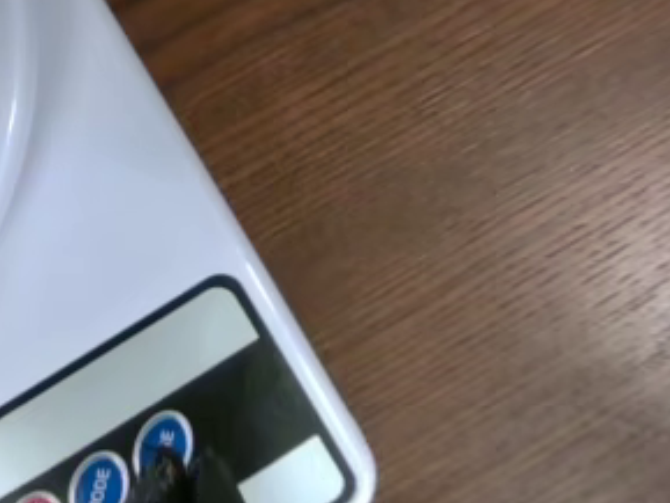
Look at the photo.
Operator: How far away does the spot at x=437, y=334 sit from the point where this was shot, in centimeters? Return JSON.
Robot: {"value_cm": 17.7}
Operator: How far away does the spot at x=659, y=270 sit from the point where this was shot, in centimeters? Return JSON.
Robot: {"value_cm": 19.2}
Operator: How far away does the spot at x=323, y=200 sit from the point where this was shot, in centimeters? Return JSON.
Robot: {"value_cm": 16.7}
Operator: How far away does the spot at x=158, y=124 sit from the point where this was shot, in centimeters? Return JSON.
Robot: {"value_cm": 13.3}
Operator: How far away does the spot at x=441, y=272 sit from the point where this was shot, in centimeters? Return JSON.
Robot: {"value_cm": 17.6}
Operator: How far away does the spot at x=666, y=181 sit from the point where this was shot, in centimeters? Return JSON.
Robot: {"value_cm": 19.1}
